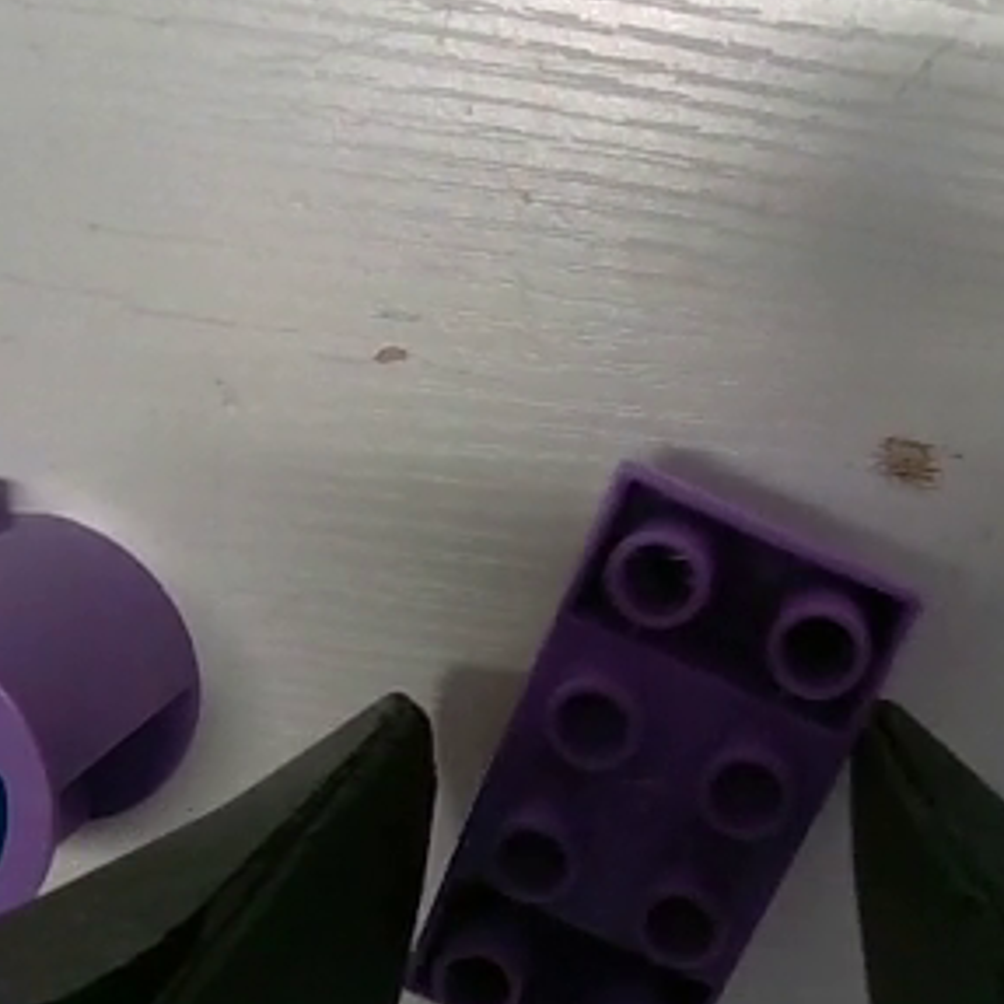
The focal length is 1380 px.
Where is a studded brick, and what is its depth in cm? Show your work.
Position in the image: (669, 788)
Edges: (512, 720), (798, 851)
Apparent size = √((798 − 512)² + (851 − 720)²) = 315 px
Actual size ≈ 3.1 cm
Distance from the camera = focal length × actual size / apparent size = 1380 × 3.1 / 315 = 13.6 cm
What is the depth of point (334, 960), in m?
0.116
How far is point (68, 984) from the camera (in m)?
0.073
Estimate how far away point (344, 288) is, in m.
0.144
